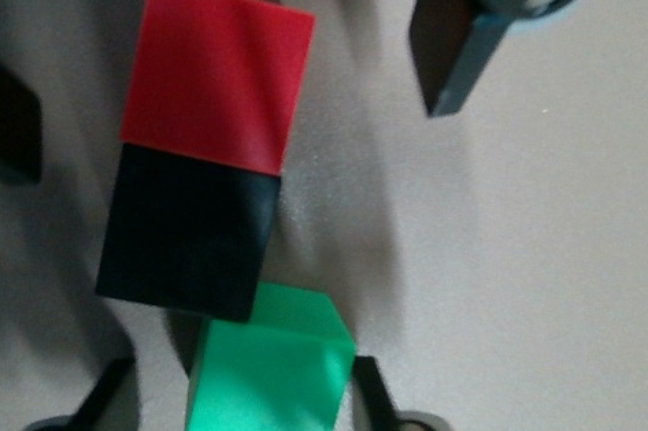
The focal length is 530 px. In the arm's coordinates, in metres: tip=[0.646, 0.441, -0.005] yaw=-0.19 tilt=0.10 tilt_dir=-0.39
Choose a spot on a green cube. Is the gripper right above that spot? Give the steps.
Green cube: pixel (269, 389)
Spot straight below the gripper: (243, 378)
Offset right in the image ≈ 0.005 m
Offset up in the image ≈ 0.015 m (measured in the arm's xy plane; from this camera angle, the point appears below the landing spot)
Image right, in the arm's axes = (cos(yaw), sin(yaw)) = (cos(-0.19), sin(-0.19)) = (0.982, -0.189)
Image up, in the arm's axes = (-sin(yaw), cos(yaw)) = (0.189, 0.982)
Move = offset right · image right + offset up · image up = 0.005 · (0.982, -0.189) + 0.015 · (0.189, 0.982) = (0.008, 0.014) m
Target = tip + move = (0.646, 0.441) + (0.008, 0.014) = (0.654, 0.455) m
Distance to move = √(0.008² + 0.014²) = 0.016 m
Lined up (within 0.02 m)? 0.016 < 0.02, so yes
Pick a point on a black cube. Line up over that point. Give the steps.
Black cube: pixel (187, 231)
Spot straight below the gripper: (243, 378)
Offset right in the image ≈ -0.013 m
Offset up in the image ≈ 0.055 m
Image right, in the arm's axes = (cos(yaw), sin(yaw)) = (cos(-0.19), sin(-0.19)) = (0.982, -0.189)
Image up, in the arm's axes = (-sin(yaw), cos(yaw)) = (0.189, 0.982)
Move = offset right · image right + offset up · image up = -0.013 · (0.982, -0.189) + 0.055 · (0.189, 0.982) = (-0.002, 0.056) m
Target = tip + move = (0.646, 0.441) + (-0.002, 0.056) = (0.644, 0.497) m
Distance to move = √((-0.002)² + 0.056²) = 0.056 m
Lined up before moving (within 0.02 m)? 0.056 ≥ 0.02, so no
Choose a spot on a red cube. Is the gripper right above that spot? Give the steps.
Red cube: pixel (218, 75)
Spot straight below the gripper: (243, 378)
Offset right in the image ≈ -0.005 m
Offset up in the image ≈ 0.089 m
Image right, in the arm's axes = (cos(yaw), sin(yaw)) = (cos(-0.19), sin(-0.19)) = (0.982, -0.189)
Image up, in the arm's axes = (-sin(yaw), cos(yaw)) = (0.189, 0.982)
Move = offset right · image right + offset up · image up = -0.005 · (0.982, -0.189) + 0.089 · (0.189, 0.982) = (0.012, 0.088) m
Target = tip + move = (0.646, 0.441) + (0.012, 0.088) = (0.658, 0.529) m
Distance to move = √(0.012² + 0.088²) = 0.089 m
Lined up (within 0.02 m)? 0.089 ≥ 0.02, so no
